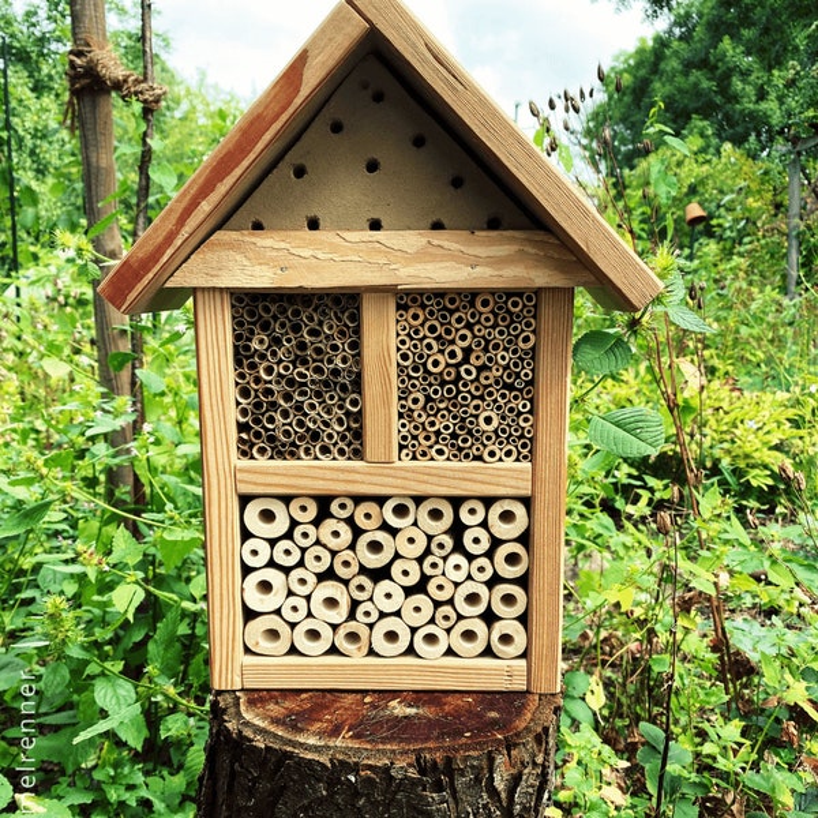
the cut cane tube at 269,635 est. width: 35 mm.
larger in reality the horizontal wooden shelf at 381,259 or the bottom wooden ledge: The horizontal wooden shelf.
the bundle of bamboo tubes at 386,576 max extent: 203 mm.
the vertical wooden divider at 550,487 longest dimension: 282 mm.
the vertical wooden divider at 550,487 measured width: 23 mm.
